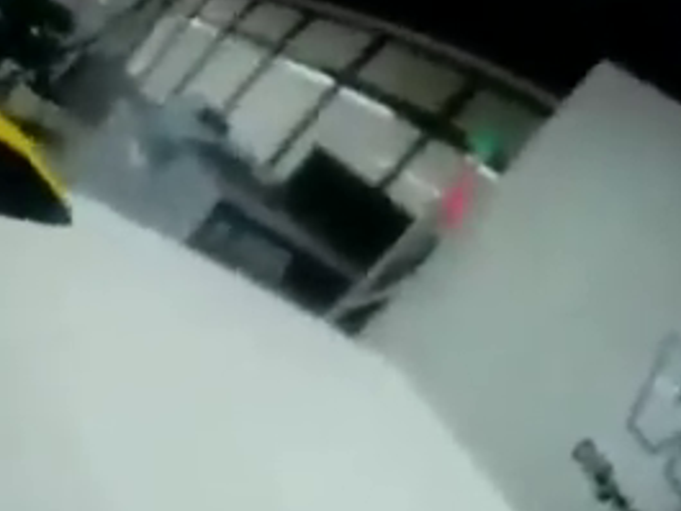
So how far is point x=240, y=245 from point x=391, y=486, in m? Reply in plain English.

The segment joining point x=240, y=245 and point x=391, y=486 has a length of 1.813 meters.

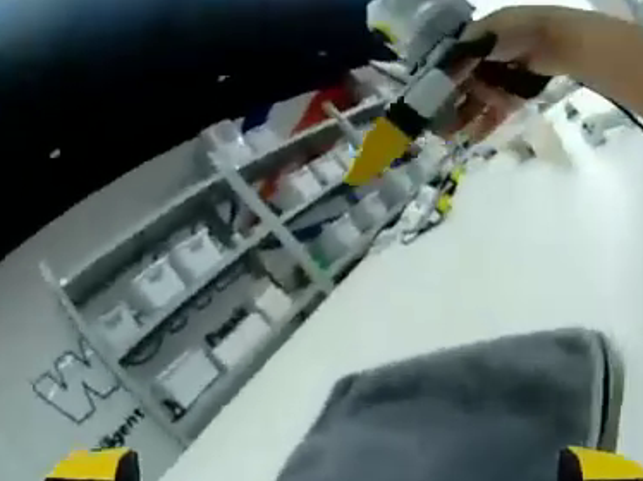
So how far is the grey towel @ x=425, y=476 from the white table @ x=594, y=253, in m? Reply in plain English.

The segment joining the grey towel @ x=425, y=476 and the white table @ x=594, y=253 has a length of 0.272 meters.

